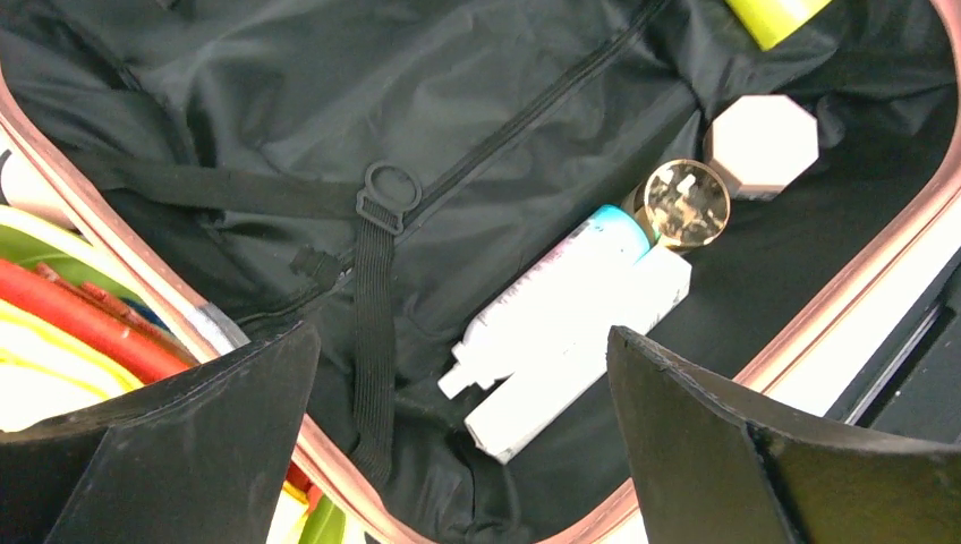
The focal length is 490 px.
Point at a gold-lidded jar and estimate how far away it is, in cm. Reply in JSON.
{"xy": [683, 204], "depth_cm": 30.5}
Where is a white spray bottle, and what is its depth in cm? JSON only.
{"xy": [544, 299], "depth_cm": 29.9}
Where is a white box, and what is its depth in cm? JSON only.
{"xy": [589, 363], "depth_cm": 29.5}
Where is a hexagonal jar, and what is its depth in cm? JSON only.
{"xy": [765, 143], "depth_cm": 32.1}
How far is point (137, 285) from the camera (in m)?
0.198
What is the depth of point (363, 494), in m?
0.219
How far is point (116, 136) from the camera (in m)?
0.249
